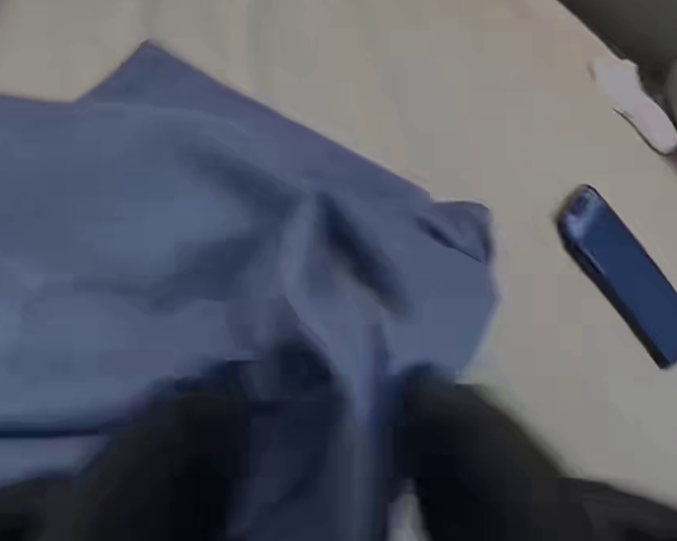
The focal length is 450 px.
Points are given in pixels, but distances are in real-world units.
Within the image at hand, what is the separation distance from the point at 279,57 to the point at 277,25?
38 millimetres

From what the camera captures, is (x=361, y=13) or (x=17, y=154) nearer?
(x=17, y=154)

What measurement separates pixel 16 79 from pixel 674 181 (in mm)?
598

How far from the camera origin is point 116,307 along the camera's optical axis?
167 mm

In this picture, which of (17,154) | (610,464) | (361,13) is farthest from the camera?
(361,13)

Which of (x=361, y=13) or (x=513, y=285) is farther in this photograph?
(x=361, y=13)

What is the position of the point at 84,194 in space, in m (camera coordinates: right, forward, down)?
(-0.108, 0.172, -0.028)

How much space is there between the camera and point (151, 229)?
0.581 ft

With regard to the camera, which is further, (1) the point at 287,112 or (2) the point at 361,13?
(2) the point at 361,13

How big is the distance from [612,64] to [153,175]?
20.71 inches

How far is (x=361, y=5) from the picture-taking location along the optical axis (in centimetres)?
33.5

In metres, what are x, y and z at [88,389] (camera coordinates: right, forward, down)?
(-0.090, 0.148, 0.047)

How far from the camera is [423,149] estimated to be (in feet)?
0.918

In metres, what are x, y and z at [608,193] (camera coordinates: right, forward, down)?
(0.230, 0.339, -0.056)

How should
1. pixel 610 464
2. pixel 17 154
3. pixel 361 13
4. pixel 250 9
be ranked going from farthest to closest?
pixel 361 13 → pixel 250 9 → pixel 610 464 → pixel 17 154

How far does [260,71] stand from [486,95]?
187 mm

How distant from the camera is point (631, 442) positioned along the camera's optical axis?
0.239 metres

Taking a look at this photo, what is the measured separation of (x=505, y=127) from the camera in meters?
0.323

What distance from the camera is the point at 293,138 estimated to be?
22.4 cm

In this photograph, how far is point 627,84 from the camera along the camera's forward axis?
1.418ft

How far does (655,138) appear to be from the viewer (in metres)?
0.428

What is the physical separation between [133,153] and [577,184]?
1.044ft

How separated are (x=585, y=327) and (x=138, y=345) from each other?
253 mm
